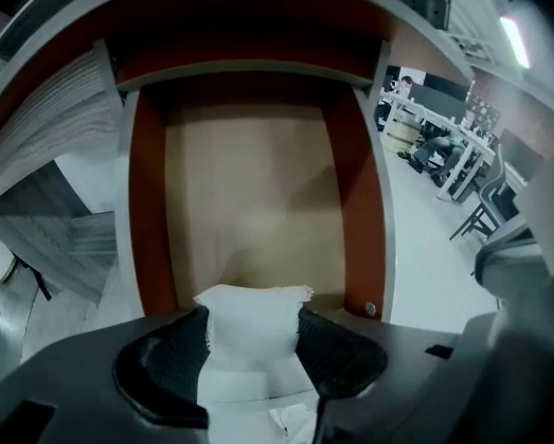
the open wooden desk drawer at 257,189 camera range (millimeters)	149
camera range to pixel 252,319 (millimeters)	84
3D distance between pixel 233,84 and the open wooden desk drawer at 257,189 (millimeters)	114
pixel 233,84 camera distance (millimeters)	129
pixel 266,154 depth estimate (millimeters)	152
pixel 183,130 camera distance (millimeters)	133
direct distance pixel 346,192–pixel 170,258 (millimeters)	184
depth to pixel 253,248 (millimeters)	146
